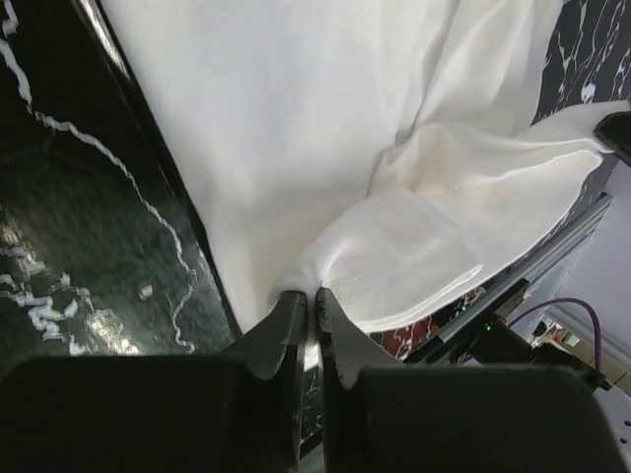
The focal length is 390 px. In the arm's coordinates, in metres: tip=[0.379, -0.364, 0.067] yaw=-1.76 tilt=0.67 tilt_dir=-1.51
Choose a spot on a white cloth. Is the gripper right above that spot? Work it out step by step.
White cloth: pixel (358, 155)
Going straight down, the gripper lands at: (263, 240)
Offset right in the picture ≈ 0.052 m
Offset up in the picture ≈ 0.027 m
Picture right, in the arm's axes = (cos(yaw), sin(yaw)) = (cos(-1.76), sin(-1.76)) = (-0.188, -0.982)
Picture up, in the arm's axes = (-sin(yaw), cos(yaw)) = (0.982, -0.188)
Move = offset right · picture right + offset up · picture up = 0.052 · (-0.188, -0.982) + 0.027 · (0.982, -0.188) = (0.017, -0.056) m
New position = tip + move = (0.379, -0.364) + (0.017, -0.056) = (0.396, -0.420) m
Length of the move = √(0.017² + (-0.056)²) = 0.059 m
Lined up (within 0.02 m)? 0.059 ≥ 0.02, so no
